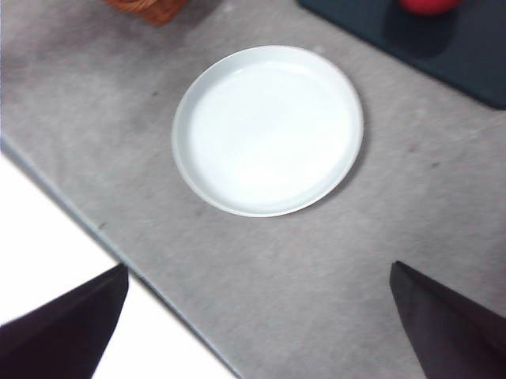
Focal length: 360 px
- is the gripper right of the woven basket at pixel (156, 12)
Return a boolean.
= true
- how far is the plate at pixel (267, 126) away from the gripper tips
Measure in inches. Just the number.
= 10.2
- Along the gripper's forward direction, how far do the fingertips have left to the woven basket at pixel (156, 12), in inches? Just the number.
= 13.7
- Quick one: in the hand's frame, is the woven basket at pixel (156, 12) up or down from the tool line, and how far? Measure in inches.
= up 4.4
